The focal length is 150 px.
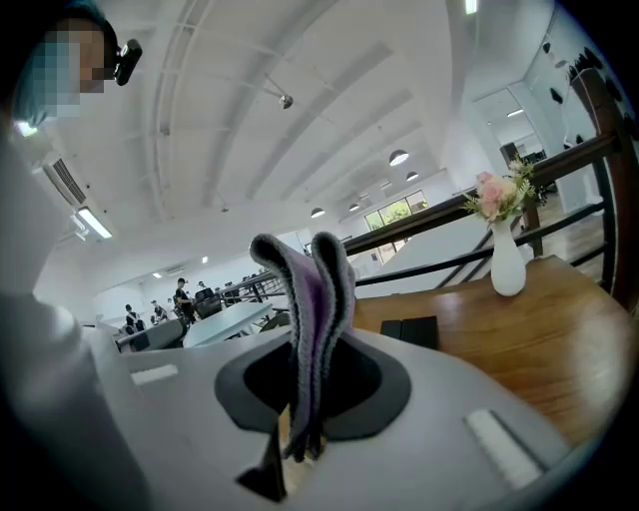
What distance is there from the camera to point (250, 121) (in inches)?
95.97

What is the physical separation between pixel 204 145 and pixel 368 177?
17.988ft

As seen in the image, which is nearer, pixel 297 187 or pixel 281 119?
pixel 281 119

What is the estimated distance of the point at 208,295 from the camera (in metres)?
2.878

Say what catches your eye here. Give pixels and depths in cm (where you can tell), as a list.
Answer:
- telephone (408, 329): 28.6 cm
- cloth (314, 299)

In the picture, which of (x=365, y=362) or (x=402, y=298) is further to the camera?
(x=402, y=298)

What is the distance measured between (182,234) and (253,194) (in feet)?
9.537

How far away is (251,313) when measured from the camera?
1385 mm

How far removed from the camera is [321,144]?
390.8 centimetres

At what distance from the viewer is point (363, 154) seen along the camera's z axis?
442.3 centimetres

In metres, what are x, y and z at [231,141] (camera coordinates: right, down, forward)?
(-1.892, -2.515, 2.663)

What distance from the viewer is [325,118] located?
2.974 metres

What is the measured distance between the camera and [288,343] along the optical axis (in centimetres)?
7.7

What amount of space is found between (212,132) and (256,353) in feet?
12.926

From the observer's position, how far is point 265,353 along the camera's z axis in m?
0.065

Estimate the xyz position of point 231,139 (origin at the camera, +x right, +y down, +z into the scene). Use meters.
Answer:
(-1.868, -2.527, 2.612)

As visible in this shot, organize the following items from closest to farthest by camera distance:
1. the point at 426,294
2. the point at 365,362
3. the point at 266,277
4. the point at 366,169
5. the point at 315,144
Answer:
the point at 365,362
the point at 426,294
the point at 266,277
the point at 315,144
the point at 366,169

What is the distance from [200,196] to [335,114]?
175.22 inches
